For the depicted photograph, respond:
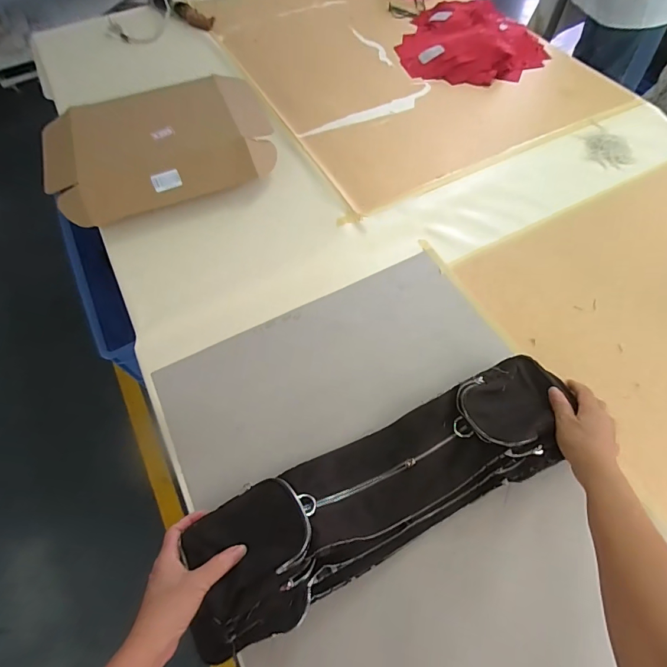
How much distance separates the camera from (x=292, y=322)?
65.3cm

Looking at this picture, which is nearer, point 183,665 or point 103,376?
point 183,665

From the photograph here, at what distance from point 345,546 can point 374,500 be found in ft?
0.23

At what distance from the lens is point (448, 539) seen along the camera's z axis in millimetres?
517

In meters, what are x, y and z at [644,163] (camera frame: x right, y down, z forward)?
(0.654, -0.358, 0.826)

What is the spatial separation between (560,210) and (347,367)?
1.674 ft

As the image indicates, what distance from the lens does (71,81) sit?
1.02m

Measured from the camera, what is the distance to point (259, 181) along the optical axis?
75.1 centimetres

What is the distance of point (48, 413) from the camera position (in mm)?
1621

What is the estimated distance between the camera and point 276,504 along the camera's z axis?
46.7 centimetres

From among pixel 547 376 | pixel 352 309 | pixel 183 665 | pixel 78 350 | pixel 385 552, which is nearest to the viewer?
pixel 385 552

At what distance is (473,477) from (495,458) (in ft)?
0.12

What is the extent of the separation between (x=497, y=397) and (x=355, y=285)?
0.30 metres

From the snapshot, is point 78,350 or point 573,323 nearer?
point 573,323

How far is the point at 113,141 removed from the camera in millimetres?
694

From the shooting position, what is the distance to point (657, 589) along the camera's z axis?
309 mm

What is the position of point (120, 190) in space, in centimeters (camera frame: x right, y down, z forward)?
(-37.9, -25.5, 70.0)

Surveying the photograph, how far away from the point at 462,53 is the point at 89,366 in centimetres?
178.3

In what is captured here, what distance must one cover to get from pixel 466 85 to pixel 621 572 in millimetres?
994

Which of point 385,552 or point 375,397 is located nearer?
point 385,552

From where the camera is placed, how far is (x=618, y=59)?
3.978 feet

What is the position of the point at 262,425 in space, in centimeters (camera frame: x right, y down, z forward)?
(-10.3, 13.3, 57.2)

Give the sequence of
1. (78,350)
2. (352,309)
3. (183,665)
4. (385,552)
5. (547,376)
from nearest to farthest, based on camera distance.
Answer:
(385,552), (547,376), (352,309), (183,665), (78,350)
